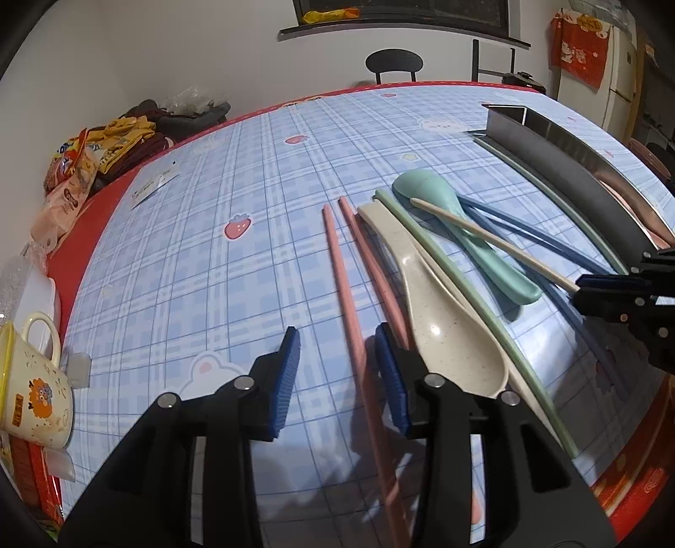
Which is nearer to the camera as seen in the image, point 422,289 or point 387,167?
point 422,289

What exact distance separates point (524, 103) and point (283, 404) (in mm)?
648

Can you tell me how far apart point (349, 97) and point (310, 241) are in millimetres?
368

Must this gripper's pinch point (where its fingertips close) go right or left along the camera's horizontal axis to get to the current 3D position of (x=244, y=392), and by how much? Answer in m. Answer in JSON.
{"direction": "left", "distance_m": 0.029}

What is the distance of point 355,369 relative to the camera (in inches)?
4.76

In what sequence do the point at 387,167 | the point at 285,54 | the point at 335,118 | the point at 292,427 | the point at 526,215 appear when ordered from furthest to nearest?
1. the point at 285,54
2. the point at 335,118
3. the point at 387,167
4. the point at 526,215
5. the point at 292,427

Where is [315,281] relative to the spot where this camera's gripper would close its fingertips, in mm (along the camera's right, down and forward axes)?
(-13, -28, 26)

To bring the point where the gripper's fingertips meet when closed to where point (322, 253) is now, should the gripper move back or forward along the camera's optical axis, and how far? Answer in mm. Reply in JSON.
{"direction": "forward", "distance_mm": 39}

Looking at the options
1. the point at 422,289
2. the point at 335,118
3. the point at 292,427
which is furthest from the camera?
the point at 335,118

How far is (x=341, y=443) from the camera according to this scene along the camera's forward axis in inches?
3.90

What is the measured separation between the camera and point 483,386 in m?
0.090

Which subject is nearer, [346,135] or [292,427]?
[292,427]

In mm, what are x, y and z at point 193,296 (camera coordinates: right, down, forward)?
(-102, 18, 163)

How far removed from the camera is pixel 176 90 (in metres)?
0.770

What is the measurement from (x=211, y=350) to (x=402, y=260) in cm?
12.2

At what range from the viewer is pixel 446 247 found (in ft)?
0.519

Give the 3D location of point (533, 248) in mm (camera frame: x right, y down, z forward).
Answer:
(140, -16, 146)

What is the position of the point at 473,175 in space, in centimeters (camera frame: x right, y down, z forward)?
(12.5, -8.7, 20.3)

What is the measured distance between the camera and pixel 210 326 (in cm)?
14.6

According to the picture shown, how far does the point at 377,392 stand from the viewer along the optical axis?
112 millimetres

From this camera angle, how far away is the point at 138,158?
19.14 inches

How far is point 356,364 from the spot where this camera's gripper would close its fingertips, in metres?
0.017

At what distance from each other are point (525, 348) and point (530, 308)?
1.04 inches

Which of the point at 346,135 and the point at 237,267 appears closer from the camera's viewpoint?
the point at 237,267

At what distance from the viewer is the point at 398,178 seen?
192 mm

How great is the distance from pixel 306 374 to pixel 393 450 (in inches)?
2.25

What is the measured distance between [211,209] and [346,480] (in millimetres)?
240
